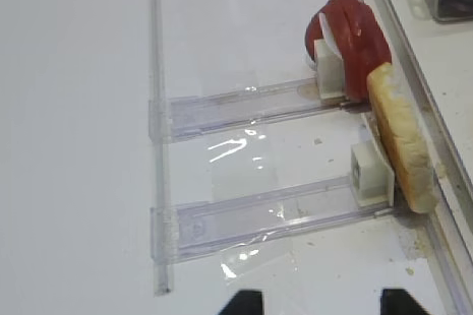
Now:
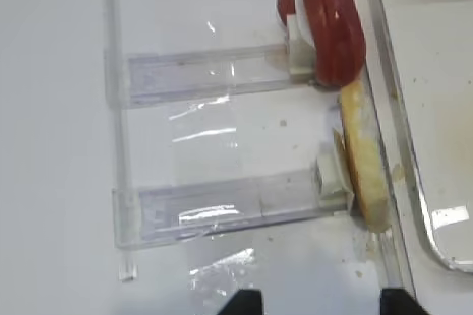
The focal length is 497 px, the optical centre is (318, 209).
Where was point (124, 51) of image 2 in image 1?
[167, 97]
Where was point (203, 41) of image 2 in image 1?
[239, 84]
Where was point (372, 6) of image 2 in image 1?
[395, 42]
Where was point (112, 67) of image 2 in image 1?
[156, 111]
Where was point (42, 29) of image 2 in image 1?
[96, 89]
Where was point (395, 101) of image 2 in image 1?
[427, 112]
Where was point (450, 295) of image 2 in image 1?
out of view
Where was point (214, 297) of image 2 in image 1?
hidden
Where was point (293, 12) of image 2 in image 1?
[320, 37]
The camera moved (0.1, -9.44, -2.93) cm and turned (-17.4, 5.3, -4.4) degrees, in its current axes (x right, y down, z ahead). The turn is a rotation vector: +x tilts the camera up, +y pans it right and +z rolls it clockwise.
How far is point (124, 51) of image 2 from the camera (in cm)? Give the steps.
Match in image 1: (167, 97)
Lens distortion: small
Corrected for the turn = (167, 97) rotated by (17.4, -5.3, 4.4) degrees = (108, -103)
Disparity in y = -103 − 51 = -154 px
Pixels from centre = -103 − 209 = -312 px
Depth = (focal length × move down − pixels from centre × move ahead) / disparity = (497 × (-9.44) − (-312) × (-2.93)) / (-154) = (-4691.68 − 914.16) / (-154) = -5605.84 / (-154) = 36.4 cm
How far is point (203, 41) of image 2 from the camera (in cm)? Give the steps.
Match in image 1: (239, 84)
Lens distortion: small
Corrected for the turn = (239, 84) rotated by (17.4, -5.3, 4.4) degrees = (194, -110)
Disparity in y = -110 − 41 = -151 px
Pixels from centre = -110 − 209 = -319 px
Depth = (focal length × move down − pixels from centre × move ahead) / disparity = (497 × (-9.44) − (-319) × (-2.93)) / (-151) = (-4691.68 − 934.67) / (-151) = -5626.35 / (-151) = 37.3 cm
